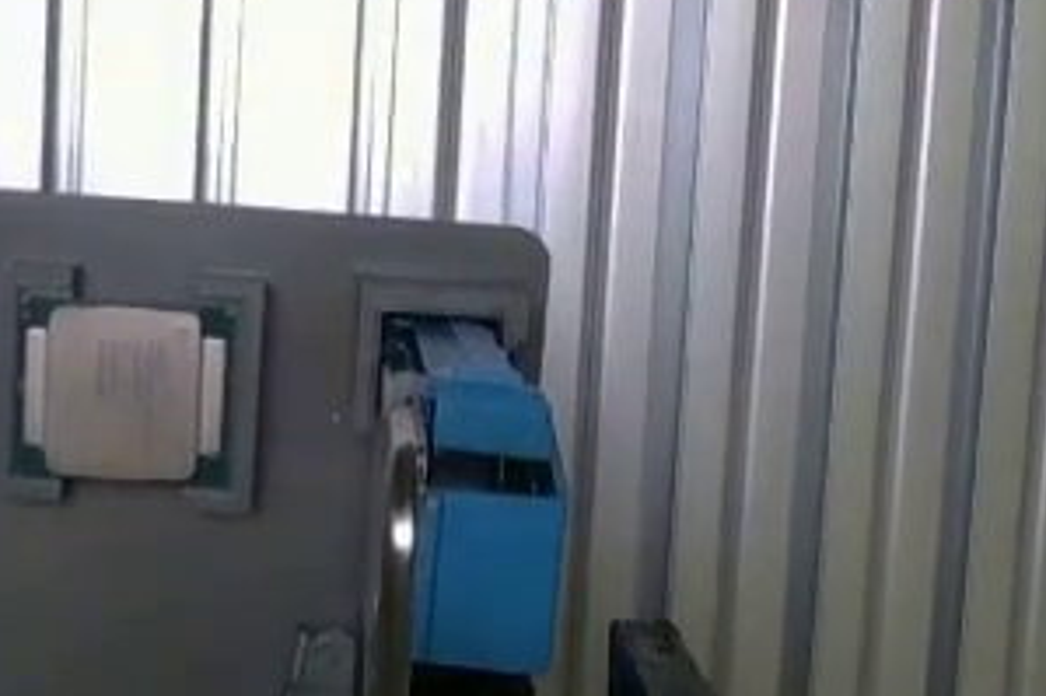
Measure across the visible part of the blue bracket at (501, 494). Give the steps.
Actual size ≈ 2.1 cm
Edge pixels: (424, 500), (564, 490)
Size in pixels = √((564 − 424)² + (500 − 490)²) = 140 px
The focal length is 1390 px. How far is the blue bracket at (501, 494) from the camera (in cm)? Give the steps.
Distance from the camera = focal length × actual size / size in pixels = 1390 × 2.1 / 140 = 20.9 cm
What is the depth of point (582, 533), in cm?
36.1
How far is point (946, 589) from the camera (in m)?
0.37
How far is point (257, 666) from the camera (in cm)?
35.6
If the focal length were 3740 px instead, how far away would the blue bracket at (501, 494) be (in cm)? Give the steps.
Distance from the camera = focal length × actual size / size in pixels = 3740 × 2.1 / 140 = 56.1 cm
